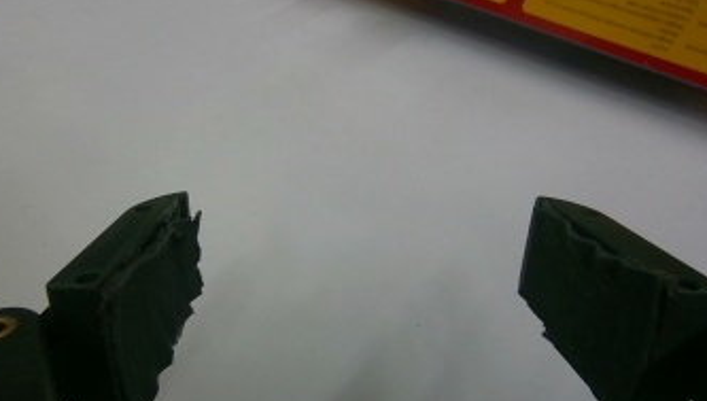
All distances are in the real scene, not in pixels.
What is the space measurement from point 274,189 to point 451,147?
8.5cm

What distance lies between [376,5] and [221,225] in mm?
204

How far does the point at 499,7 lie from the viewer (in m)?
0.249

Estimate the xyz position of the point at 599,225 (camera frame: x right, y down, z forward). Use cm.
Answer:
(4.5, 0.5, 8.9)

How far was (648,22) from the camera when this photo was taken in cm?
22.6

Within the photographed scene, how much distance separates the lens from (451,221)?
7.52 inches

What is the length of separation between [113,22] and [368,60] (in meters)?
0.172

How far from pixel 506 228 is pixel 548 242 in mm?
97

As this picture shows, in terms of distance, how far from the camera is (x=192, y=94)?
241mm

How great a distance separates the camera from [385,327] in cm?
15.8

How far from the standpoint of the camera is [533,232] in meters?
0.101

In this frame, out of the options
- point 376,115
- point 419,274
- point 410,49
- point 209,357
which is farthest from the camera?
point 410,49

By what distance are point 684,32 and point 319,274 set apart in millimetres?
201

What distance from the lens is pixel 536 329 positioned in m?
0.161

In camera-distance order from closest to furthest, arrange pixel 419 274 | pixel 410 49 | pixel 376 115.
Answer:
pixel 419 274
pixel 376 115
pixel 410 49

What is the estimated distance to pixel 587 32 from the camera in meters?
0.237

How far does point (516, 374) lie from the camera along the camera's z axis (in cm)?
15.0

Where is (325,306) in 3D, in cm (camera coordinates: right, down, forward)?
(-1.0, 3.8, 16.2)

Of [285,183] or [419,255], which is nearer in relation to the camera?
[419,255]

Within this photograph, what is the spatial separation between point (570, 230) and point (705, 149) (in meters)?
0.187

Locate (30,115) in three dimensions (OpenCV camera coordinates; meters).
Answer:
(-0.168, -0.044, 0.225)

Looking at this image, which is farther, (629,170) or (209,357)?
(629,170)
